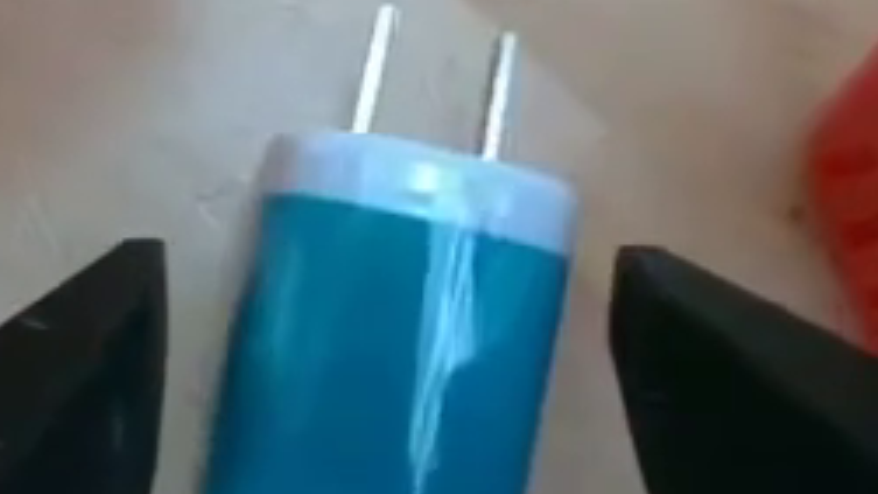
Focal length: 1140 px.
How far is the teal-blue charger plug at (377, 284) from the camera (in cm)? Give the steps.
Real size: about 3.1 cm
Edge pixels: (254, 259), (559, 321)
Size in pixels = sqrt((559 - 254)^2 + (321 - 259)^2) = 311 px
Depth = focal length * real size / size in pixels = 1140 * 3.1 / 311 = 11.4 cm
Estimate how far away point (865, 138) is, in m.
0.11
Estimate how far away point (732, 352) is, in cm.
8.2
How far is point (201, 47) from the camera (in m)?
0.13
